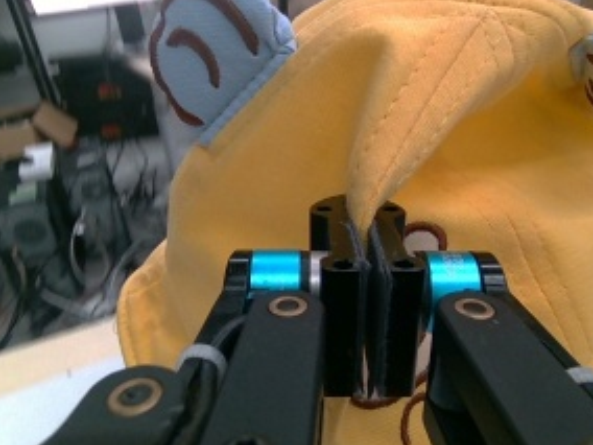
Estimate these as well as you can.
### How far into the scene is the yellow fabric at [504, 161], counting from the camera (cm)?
About 15 centimetres

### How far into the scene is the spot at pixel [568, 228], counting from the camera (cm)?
About 14 centimetres

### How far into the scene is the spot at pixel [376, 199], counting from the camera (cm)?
About 11 centimetres

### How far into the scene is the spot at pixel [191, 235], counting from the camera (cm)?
About 17 centimetres

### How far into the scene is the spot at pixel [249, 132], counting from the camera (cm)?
About 15 centimetres

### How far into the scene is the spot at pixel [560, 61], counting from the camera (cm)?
About 14 centimetres

